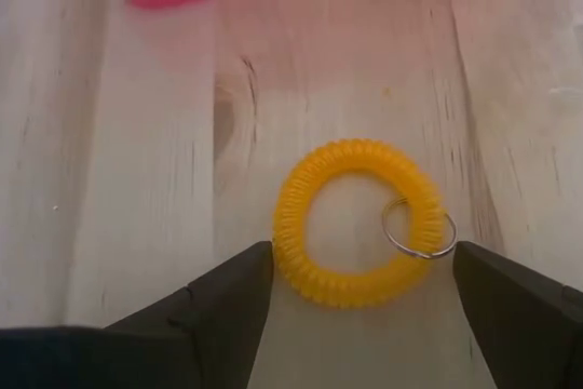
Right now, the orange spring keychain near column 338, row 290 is 0.5 in from the gripper tips.
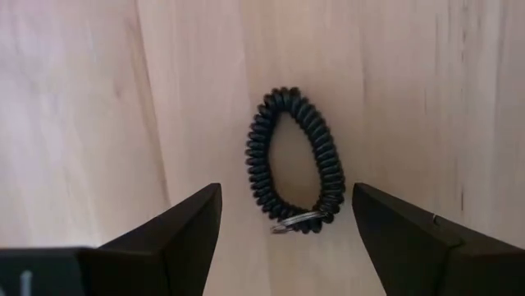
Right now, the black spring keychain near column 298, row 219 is 0.4 in from the gripper tips.
